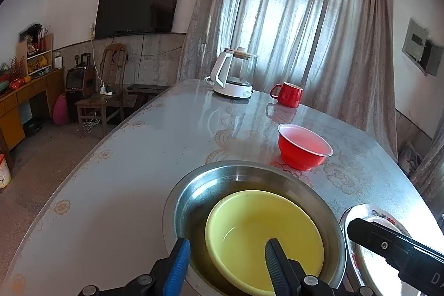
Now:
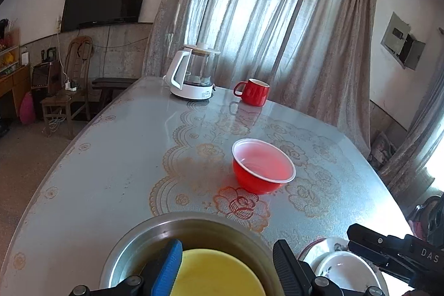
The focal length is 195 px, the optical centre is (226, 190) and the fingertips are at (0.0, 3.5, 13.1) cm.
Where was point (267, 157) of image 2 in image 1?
[308, 137]
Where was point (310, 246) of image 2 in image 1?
[351, 208]
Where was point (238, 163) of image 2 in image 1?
[284, 138]
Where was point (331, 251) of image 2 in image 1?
[369, 216]
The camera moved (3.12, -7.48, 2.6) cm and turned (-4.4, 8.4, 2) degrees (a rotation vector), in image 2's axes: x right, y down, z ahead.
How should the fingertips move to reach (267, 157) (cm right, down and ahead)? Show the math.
Same point in image 1: (308, 137)
Lens distortion: too large to triangulate
Depth by eye ≈ 35.3 cm
Right of the camera ≈ 7.6 cm
Down from the camera ≈ -6.2 cm
From the fingertips = (right, down, depth) - fingertips = (7.6, -6.2, 35.3) - (0.0, 3.5, 13.1) = (7.6, -9.7, 22.2) cm
Between the fingers? no
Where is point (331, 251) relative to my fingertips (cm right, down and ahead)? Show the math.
Same point in image 1: (369, 216)
Lens distortion: too large to triangulate
Depth by eye ≈ 23.9 cm
Right of the camera ≈ 15.0 cm
Down from the camera ≈ 8.7 cm
From the fingertips = (right, down, depth) - fingertips = (15.0, 8.7, 23.9) - (0.0, 3.5, 13.1) = (15.0, 5.2, 10.8) cm
Between the fingers? no
